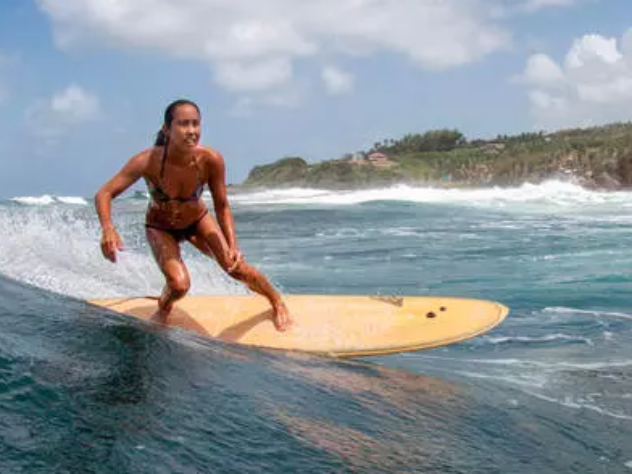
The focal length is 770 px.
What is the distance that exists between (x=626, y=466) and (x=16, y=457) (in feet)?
10.2

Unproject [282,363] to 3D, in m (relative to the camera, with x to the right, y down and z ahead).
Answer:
(-0.22, 0.84, 5.15)

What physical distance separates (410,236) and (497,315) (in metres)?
16.9

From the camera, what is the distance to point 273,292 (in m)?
6.44

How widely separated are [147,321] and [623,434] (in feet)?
11.0

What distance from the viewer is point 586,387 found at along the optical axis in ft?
20.6

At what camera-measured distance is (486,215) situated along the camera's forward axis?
36.4 meters

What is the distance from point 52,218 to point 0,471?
33.4ft

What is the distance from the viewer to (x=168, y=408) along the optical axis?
11.2ft

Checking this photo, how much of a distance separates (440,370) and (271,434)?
355 centimetres

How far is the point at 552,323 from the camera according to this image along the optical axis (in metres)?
9.40

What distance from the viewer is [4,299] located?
4.96 m

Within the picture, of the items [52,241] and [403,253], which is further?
[403,253]

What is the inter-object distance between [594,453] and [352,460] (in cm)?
172

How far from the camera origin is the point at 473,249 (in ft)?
63.1

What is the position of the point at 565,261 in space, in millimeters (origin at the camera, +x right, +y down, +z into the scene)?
(4999, 499, 15468)

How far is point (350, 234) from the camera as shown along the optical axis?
25.8 m

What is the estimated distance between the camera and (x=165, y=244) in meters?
6.21

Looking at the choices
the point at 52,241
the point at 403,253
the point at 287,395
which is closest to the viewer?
the point at 287,395

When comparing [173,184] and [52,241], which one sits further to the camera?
[52,241]

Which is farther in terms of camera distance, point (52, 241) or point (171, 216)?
point (52, 241)

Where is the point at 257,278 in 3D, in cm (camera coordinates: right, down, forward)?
(-48, 33, 626)

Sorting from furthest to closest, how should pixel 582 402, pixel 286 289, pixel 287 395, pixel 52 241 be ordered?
pixel 286 289 > pixel 52 241 > pixel 582 402 > pixel 287 395
